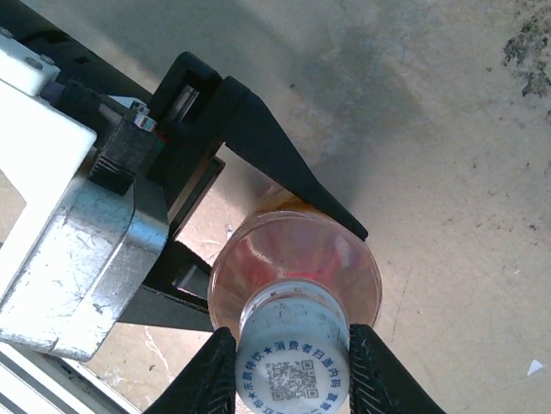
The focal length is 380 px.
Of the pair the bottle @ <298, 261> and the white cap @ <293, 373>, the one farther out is the bottle.
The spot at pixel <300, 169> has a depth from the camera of 149 millimetres.
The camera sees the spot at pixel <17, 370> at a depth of 310 millimetres.
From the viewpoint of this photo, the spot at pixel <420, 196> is 268 millimetres away.
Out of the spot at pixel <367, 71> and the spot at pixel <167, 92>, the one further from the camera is the spot at pixel <367, 71>.
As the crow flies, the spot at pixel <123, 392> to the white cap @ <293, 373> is 271 millimetres.
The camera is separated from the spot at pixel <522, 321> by 273 millimetres.
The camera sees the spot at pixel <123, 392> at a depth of 304 millimetres.
